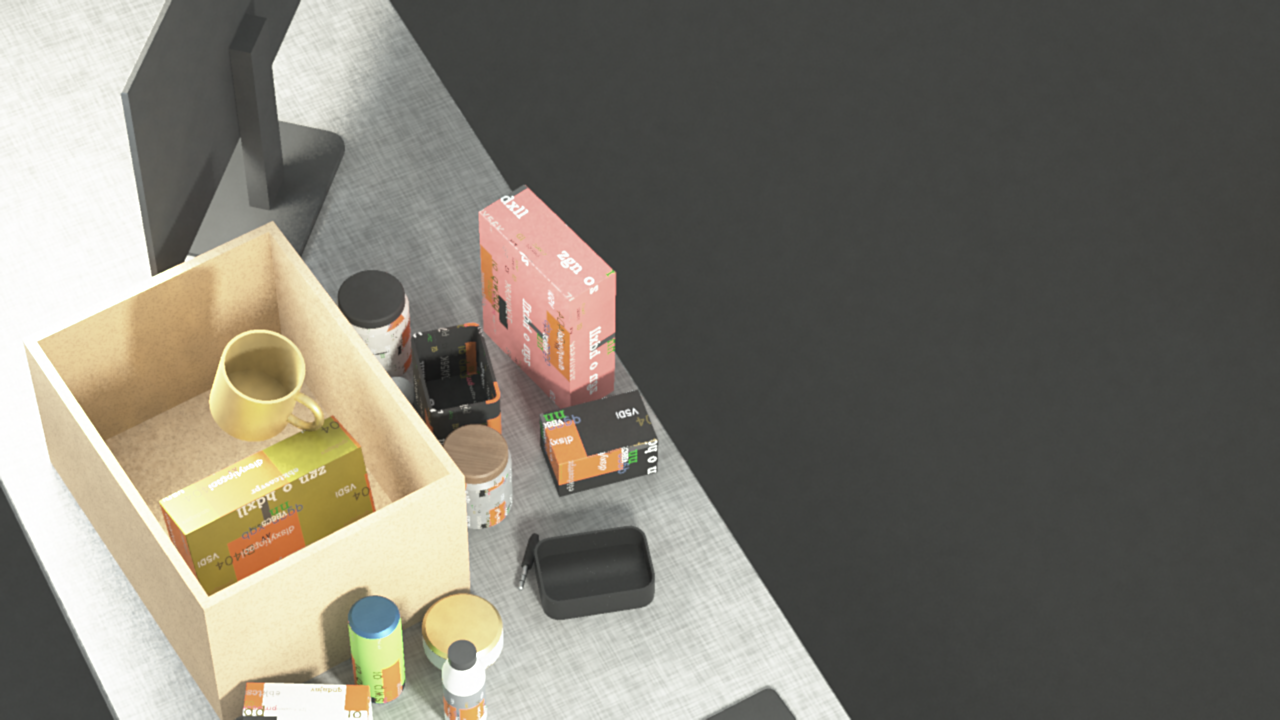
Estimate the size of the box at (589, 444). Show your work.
Physical span ≈ 12.3 cm
Opposite edges: (544, 456), (653, 429)
Span in pixels = √((653 − 544)² + (456 − 429)²) = 112 px
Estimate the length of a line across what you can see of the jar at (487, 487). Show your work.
Physical span ≈ 11.3 cm
Opposite edges: (468, 425), (498, 522)
Span in pixels = √((498 − 468)² + (522 − 425)²) = 102 px
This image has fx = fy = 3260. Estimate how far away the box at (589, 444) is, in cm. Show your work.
Depth = focal length × physical span / span in pixels = 3260 × 12.3 / 112 = 358.0 cm
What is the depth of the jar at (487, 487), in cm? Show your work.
Depth = focal length × physical span / span in pixels = 3260 × 11.3 / 102 = 361.2 cm
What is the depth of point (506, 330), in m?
3.659
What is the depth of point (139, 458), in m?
3.599
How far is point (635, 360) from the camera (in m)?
4.841
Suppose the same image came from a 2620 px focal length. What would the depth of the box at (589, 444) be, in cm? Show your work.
Depth = focal length × physical span / span in pixels = 2620 × 12.3 / 112 = 287.7 cm
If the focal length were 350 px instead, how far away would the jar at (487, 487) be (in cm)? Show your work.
Depth = focal length × physical span / span in pixels = 350 × 11.3 / 102 = 38.8 cm
